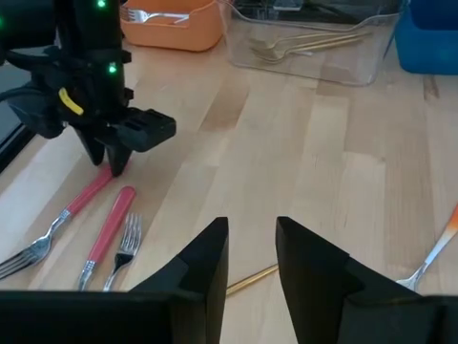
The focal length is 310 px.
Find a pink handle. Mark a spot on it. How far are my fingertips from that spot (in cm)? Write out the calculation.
Where the fingertips would meet: pixel (250, 229), depth ~ 11.0 cm
Pink handle: pixel (125, 199), depth ~ 35.9 cm
Forward = object depth - fingertip depth = 35.9 - 11.0 = 24.9 cm
Right of the fingertips ~ -12.2 cm
Down from the fingertips ~ 0.9 cm
Total distance = sqrt(forward**2 + right**2 + down**2) = sqrt(24.9**2 + (-12.2)**2 + 0.9**2) = 27.7 cm
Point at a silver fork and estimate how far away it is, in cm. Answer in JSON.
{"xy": [131, 238], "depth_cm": 33.1}
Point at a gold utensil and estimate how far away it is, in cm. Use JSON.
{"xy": [243, 283], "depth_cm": 29.0}
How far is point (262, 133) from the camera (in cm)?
40.4
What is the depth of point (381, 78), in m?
0.444
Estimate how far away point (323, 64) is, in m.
0.474
